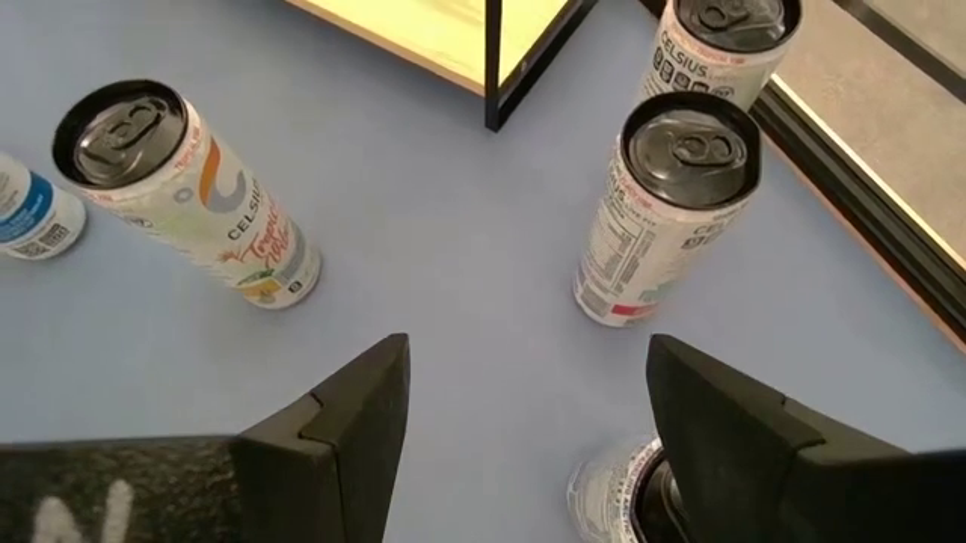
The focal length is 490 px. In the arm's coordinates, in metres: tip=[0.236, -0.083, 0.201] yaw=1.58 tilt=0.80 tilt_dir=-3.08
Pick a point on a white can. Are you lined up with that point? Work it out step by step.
White can: at (722, 38)
Spot straight below the gripper: (525, 447)
Error right in the image ≈ 0.086 m
Error up in the image ≈ 0.149 m
Image right, in the arm's axes = (cos(yaw), sin(yaw)) = (cos(1.58), sin(1.58)) = (-0.009, 1.000)
Image up, in the arm's axes = (-sin(yaw), cos(yaw)) = (-1.000, -0.009)
Move = error right × image right + error up × image up = 0.086 × (-0.009, 1.000) + 0.149 × (-1.000, -0.009) = (-0.150, 0.085) m
Target = tip + move = (0.236, -0.083) + (-0.150, 0.085) = (0.086, 0.002) m
Distance to move = √((-0.150)² + 0.085²) = 0.172 m
Lined up (within 0.02 m)? 0.172 ≥ 0.02, so no
